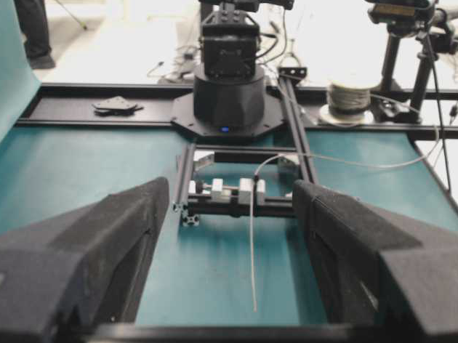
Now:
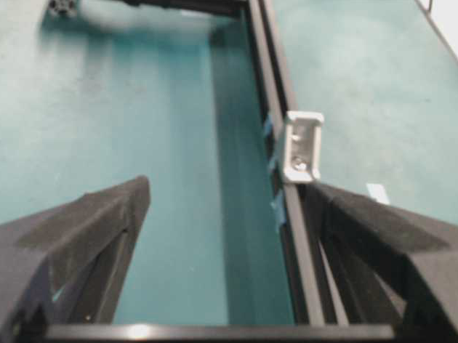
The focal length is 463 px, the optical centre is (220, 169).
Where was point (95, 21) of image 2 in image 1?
[211, 227]
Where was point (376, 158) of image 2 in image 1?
hidden
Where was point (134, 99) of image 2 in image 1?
[241, 282]
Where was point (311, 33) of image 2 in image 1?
hidden
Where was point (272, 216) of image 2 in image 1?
out of view
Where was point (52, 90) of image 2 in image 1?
[191, 278]
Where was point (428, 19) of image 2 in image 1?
[450, 202]
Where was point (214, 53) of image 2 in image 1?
[290, 244]
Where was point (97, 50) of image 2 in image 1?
[215, 248]
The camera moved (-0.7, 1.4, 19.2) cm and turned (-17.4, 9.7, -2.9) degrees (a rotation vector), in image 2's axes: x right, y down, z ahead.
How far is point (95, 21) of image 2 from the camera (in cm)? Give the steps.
In image 1: (211, 227)
Lens distortion: small
Corrected for the turn = (211, 227) rotated by (17.4, -9.7, 2.9) degrees = (131, 82)
Shift in y = 82 − 21 = 61 px
Pixels from centre = 82 − 169 = -87 px
Depth = (focal length × move down − pixels from centre × move ahead) ÷ shift = (463 × 1.4 − (-87) × 19.2) ÷ 61 = (648.2 − (-1670.4)) ÷ 61 = 2318.6 ÷ 61 = 38.0 cm
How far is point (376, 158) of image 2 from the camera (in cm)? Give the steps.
In image 1: hidden, so can't triangulate
Depth ≈ 32.5 cm
